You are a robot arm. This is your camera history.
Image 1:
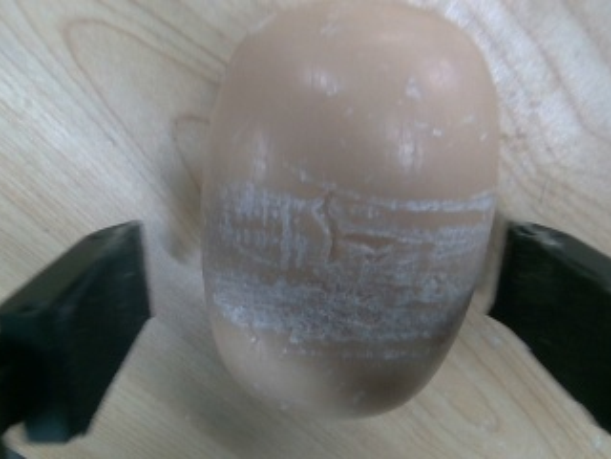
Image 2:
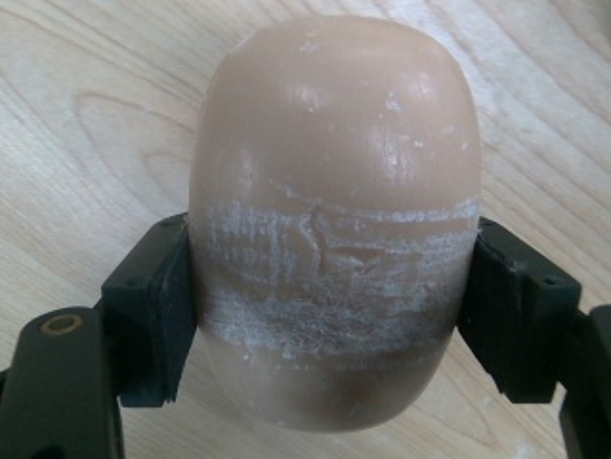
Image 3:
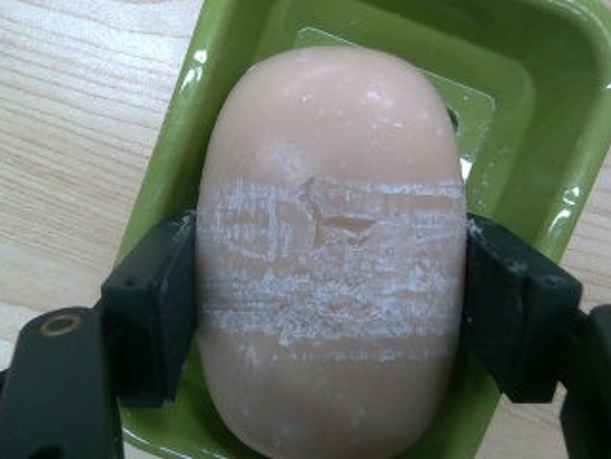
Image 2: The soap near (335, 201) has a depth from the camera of 67 mm.
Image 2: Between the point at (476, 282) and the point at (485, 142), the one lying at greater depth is the point at (485, 142).
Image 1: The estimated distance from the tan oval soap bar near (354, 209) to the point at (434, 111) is 20 mm.
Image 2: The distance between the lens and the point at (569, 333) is 70 mm.
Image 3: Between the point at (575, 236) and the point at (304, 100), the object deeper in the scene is the point at (575, 236).
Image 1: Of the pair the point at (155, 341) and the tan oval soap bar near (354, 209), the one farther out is the point at (155, 341).
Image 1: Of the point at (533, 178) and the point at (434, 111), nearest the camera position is the point at (434, 111).
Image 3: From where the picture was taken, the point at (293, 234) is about 72 mm away.
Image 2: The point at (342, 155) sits 65 mm from the camera.
